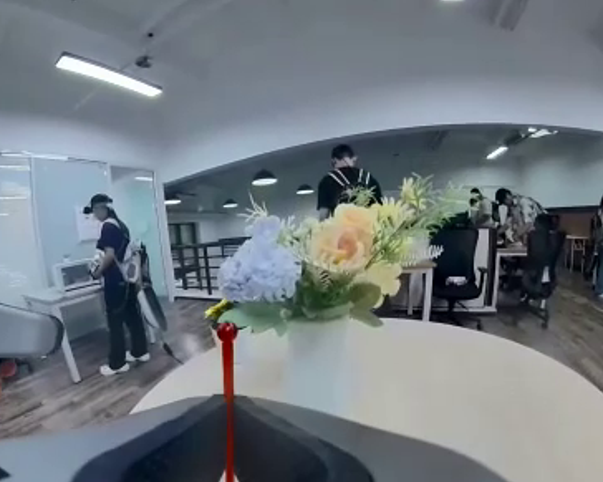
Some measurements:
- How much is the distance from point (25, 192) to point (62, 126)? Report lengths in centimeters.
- 102.0 cm.
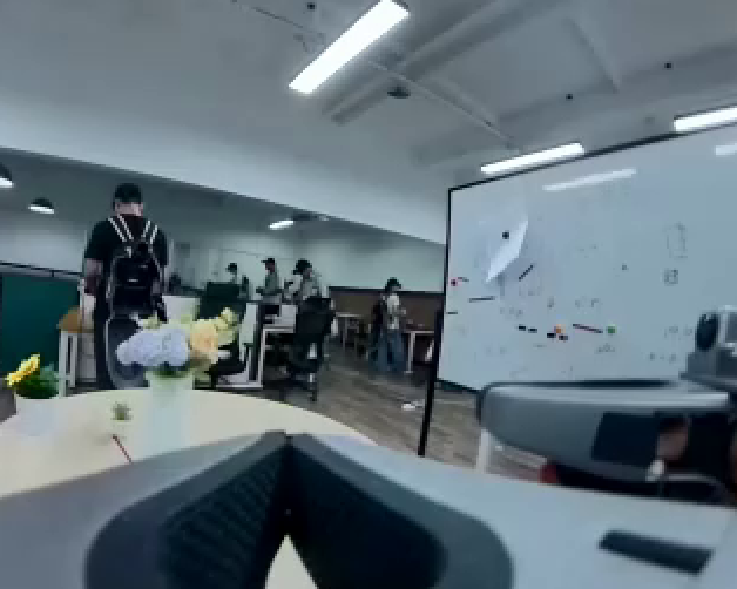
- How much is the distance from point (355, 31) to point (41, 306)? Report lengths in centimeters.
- 317.0 cm.
